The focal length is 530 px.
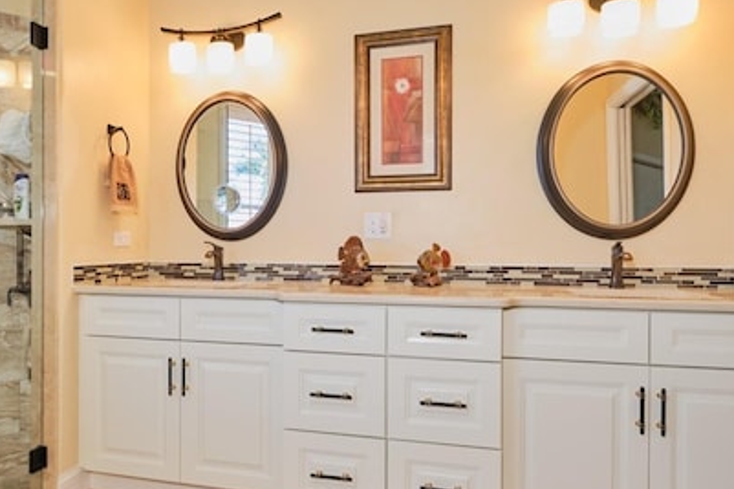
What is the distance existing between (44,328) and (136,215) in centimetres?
77

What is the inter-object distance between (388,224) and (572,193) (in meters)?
0.84

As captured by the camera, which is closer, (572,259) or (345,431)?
(345,431)

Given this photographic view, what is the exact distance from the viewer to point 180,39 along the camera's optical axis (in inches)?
113

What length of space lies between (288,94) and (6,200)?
4.73 ft

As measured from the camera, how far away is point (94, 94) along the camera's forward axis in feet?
8.12

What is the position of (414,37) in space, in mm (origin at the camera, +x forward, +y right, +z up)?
(2620, 222, 1004)

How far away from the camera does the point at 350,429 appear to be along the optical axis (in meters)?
2.03

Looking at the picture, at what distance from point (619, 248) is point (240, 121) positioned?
1.93 metres

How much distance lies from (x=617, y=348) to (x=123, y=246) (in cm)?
230

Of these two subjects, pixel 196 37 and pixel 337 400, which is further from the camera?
pixel 196 37

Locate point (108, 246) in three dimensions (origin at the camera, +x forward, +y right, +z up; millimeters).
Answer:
(2570, -1300, -10)

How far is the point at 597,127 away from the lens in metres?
2.49

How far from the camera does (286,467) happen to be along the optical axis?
2070 millimetres

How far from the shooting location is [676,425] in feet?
6.23

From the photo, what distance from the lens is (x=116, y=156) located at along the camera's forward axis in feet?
8.50

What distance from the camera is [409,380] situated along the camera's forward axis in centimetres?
200

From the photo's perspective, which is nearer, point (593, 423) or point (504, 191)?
point (593, 423)

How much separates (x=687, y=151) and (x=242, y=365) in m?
2.12

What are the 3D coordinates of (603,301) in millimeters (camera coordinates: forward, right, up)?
(1941, 826, -202)

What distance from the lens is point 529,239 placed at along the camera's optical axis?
252cm
